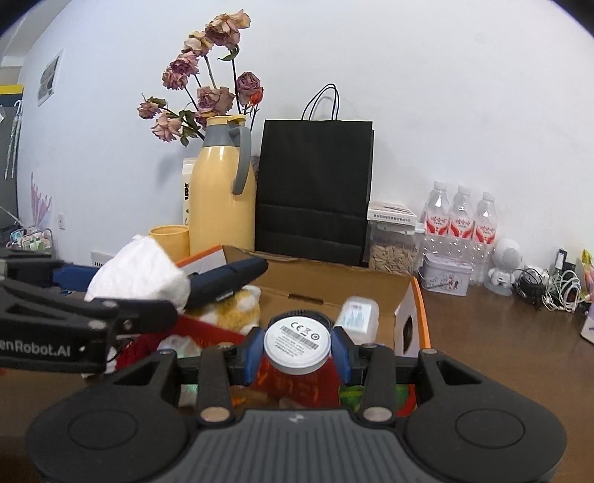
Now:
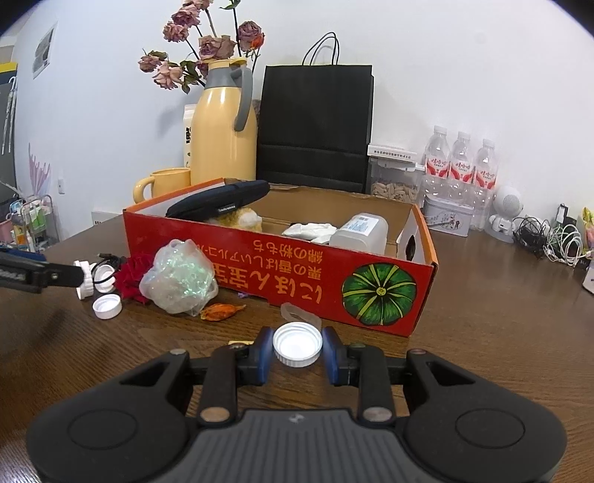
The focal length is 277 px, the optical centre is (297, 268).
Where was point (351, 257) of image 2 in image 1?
hidden
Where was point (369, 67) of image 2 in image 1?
[370, 123]
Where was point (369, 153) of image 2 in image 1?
[369, 217]
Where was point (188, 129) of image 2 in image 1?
[186, 185]
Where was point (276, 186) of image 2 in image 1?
[275, 257]
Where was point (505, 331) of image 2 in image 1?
hidden
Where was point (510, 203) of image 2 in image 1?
[509, 256]
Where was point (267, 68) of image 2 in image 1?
[267, 122]
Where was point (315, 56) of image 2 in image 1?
[315, 108]
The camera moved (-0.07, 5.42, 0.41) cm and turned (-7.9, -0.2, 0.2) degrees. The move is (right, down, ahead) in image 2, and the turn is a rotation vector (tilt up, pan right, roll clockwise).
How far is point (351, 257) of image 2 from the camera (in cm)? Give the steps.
In image 1: hidden, so can't triangulate
Depth by eye ≈ 20.6 cm
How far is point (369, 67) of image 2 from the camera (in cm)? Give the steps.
In image 1: (370, 123)
Lens distortion: too large to triangulate
Depth by eye ≈ 43.8 cm
